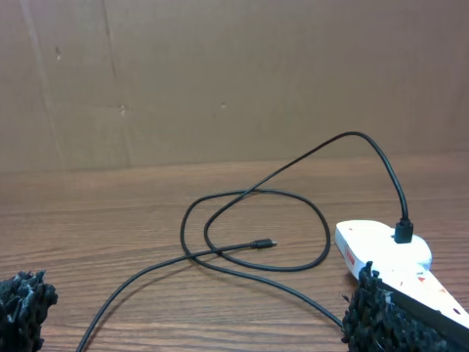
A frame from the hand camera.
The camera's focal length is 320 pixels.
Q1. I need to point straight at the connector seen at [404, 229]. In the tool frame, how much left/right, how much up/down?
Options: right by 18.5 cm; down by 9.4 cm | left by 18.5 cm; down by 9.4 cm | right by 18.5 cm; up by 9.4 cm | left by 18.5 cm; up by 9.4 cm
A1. right by 18.5 cm; down by 9.4 cm

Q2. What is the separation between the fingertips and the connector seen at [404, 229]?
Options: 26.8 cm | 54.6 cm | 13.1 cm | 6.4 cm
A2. 26.8 cm

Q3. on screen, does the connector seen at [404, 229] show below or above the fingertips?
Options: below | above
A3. above

